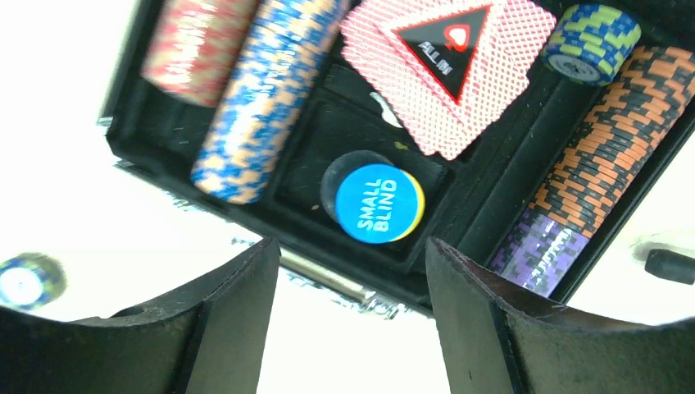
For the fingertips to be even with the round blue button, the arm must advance 6.8 centimetres.
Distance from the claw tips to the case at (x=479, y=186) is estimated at 12.3 centimetres.
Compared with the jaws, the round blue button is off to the right.
